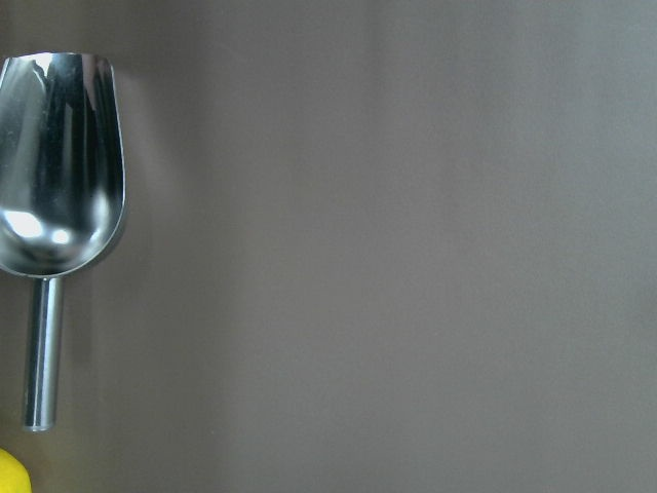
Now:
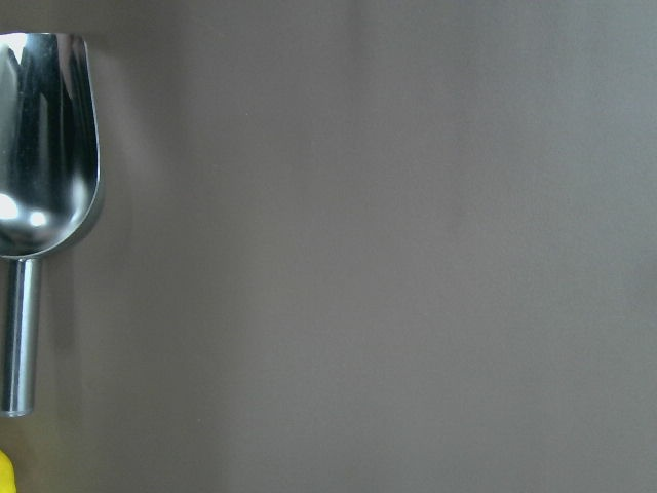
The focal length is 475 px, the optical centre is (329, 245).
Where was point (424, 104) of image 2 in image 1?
[441, 128]
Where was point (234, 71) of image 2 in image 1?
[256, 92]
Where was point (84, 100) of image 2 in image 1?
[108, 119]
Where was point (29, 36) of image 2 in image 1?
[54, 56]
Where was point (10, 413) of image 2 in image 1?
[33, 428]
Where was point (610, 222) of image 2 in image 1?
[618, 245]
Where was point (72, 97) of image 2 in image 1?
[96, 113]
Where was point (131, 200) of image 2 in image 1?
[152, 217]
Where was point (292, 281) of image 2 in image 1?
[308, 299]
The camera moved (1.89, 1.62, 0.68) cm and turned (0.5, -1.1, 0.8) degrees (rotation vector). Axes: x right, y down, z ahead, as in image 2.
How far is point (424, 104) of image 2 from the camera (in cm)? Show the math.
Same point in image 1: (441, 128)
Lens distortion: small
Corrected for the turn = (441, 128) rotated by (-0.5, 1.1, -0.8) degrees = (449, 130)
Parallax in y = 130 - 104 = 26 px
Pixels from centre = 130 - 245 = -115 px
Depth = (focal length · move down - pixels from centre · move ahead) / parallax = (475 · 1.62 - (-115) · 0.68) / 26 = (769.5 - (-78.2)) / 26 = 847.7 / 26 = 32.6 cm
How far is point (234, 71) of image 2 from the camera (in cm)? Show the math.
Same point in image 1: (256, 92)
Lens distortion: small
Corrected for the turn = (256, 92) rotated by (-0.5, 1.1, -0.8) degrees = (263, 98)
Parallax in x = 263 - 234 = 29 px
Pixels from centre = 263 - 329 = -66 px
Depth = (focal length · move right - pixels from centre · move ahead) / parallax = (475 · 1.89 - (-66) · 0.68) / 29 = (897.75 - (-44.88)) / 29 = 942.63 / 29 = 32.5 cm
